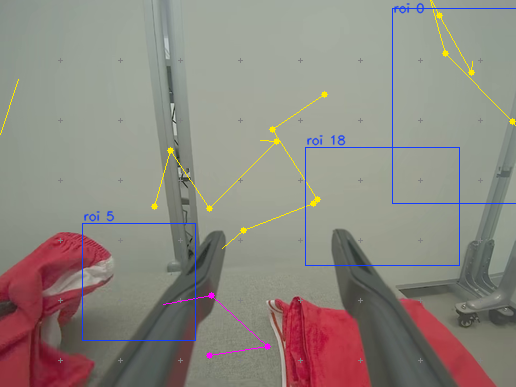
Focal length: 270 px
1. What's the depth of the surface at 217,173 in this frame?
around 28.1 in
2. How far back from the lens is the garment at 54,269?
around 9.9 in
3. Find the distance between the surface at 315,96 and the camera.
around 27.1 in
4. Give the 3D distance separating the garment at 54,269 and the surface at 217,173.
around 19.1 in
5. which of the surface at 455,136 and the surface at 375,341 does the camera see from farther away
the surface at 455,136
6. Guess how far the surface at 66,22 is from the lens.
around 22.6 in
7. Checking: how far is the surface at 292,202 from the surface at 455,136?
around 21.2 in
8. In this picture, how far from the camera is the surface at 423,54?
around 27.2 in
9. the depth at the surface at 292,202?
around 29.8 in
